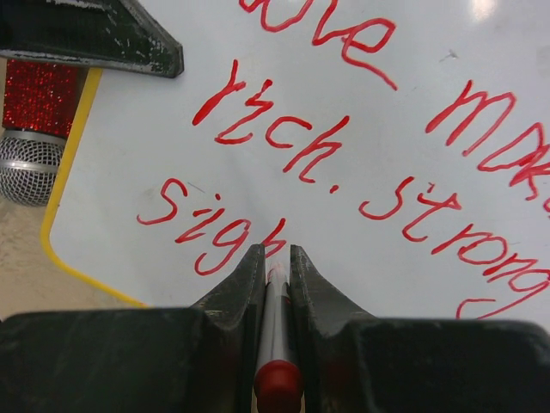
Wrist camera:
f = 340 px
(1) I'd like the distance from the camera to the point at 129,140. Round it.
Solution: about 18 cm
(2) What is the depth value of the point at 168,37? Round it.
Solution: about 15 cm
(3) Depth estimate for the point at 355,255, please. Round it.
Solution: about 20 cm
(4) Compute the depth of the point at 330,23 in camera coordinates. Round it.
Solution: about 15 cm
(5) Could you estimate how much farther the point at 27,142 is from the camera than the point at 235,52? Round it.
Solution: about 6 cm
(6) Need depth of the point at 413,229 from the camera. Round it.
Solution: about 19 cm
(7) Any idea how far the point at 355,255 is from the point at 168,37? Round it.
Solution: about 15 cm
